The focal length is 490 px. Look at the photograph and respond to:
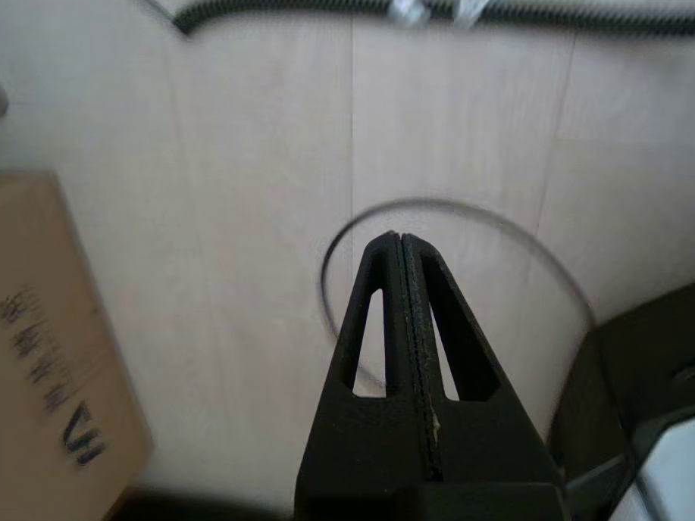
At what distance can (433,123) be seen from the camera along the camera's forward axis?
0.511 metres

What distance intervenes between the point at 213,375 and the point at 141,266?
20.4 cm

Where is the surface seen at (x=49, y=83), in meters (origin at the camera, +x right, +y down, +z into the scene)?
(-0.365, -0.217, 0.611)

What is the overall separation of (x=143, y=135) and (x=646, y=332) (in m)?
0.596

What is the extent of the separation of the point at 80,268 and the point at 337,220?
1.326 ft

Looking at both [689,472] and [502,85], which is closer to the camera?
[689,472]

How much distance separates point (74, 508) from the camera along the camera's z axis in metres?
0.693

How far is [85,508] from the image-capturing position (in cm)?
71.5

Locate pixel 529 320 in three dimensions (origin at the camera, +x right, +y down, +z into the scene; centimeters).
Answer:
(21.9, 7.3, 58.6)

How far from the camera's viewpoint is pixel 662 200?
0.486 metres

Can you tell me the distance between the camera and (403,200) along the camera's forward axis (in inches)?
22.05

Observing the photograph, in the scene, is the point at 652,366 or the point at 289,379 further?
the point at 289,379

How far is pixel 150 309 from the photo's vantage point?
749 millimetres

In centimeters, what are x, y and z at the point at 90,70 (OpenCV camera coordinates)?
(-30.3, -22.4, 58.8)

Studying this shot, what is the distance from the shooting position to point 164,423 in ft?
2.837

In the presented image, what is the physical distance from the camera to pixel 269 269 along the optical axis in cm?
65.5

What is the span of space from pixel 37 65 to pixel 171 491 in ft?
2.518

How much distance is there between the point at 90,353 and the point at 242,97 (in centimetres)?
45.7

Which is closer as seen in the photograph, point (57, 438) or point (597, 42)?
point (597, 42)

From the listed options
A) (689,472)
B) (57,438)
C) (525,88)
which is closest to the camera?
(689,472)

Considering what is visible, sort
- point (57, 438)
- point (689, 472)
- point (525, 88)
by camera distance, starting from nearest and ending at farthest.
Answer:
point (689, 472) → point (525, 88) → point (57, 438)

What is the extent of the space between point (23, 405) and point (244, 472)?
1.282 feet

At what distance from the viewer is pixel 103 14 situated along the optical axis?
54.9 cm
